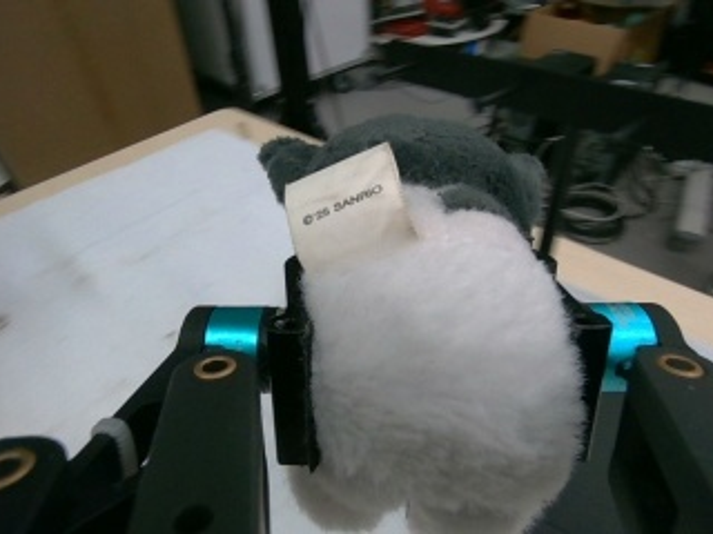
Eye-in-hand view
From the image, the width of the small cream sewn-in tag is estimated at 20 mm.
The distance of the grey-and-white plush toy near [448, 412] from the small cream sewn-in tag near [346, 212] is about 36 mm.
